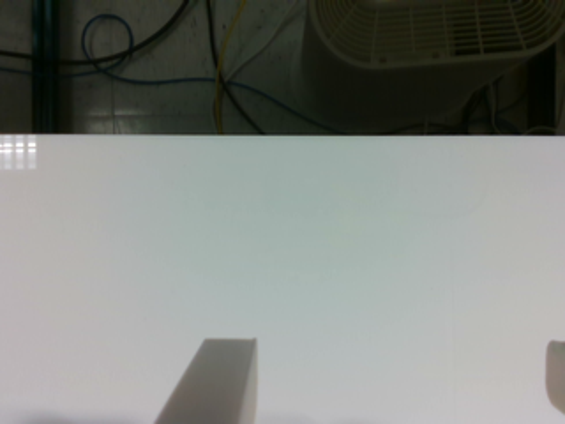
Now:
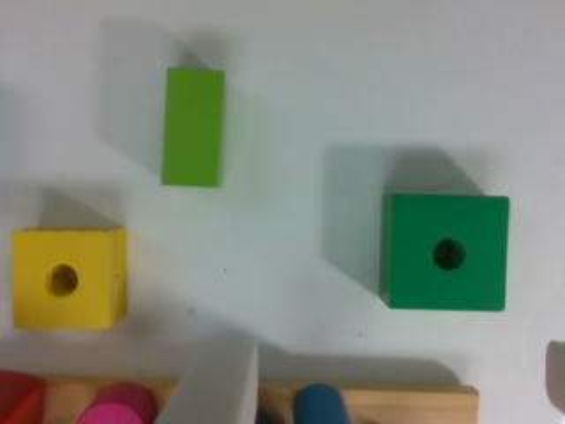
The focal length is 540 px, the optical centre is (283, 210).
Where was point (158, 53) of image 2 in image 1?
out of view
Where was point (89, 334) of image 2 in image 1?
out of view
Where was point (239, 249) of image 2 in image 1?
out of view
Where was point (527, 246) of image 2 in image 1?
out of view
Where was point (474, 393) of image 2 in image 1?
out of view
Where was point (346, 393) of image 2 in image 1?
out of view
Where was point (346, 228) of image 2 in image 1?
out of view
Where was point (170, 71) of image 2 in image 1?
out of view
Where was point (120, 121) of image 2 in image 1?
out of view
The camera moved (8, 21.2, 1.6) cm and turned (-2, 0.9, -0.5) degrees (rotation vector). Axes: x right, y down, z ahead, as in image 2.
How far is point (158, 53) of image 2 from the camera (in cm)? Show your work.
Same point in image 1: out of view, so can't triangulate
Depth by eye ≈ 30.3 cm
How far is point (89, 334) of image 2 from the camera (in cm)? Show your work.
Same point in image 1: out of view, so can't triangulate
Depth by eye ≈ 31.0 cm
